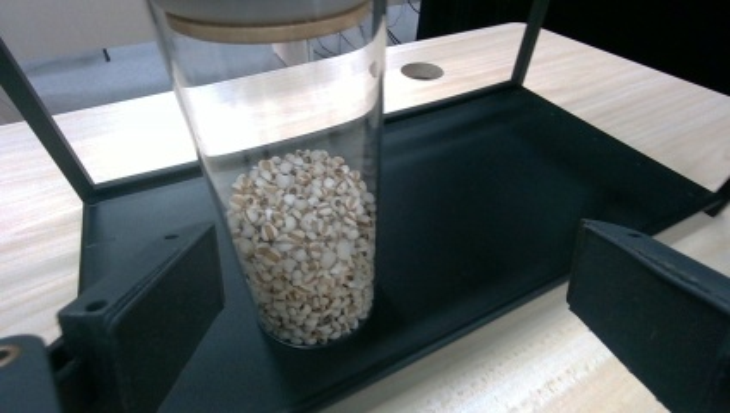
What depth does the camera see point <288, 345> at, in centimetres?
19.3

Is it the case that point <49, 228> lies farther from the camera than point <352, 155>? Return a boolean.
true

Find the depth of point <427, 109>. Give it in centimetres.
36.4

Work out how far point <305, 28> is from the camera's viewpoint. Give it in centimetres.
10.5

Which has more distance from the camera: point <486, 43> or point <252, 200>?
point <486, 43>

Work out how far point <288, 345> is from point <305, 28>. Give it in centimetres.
15.2

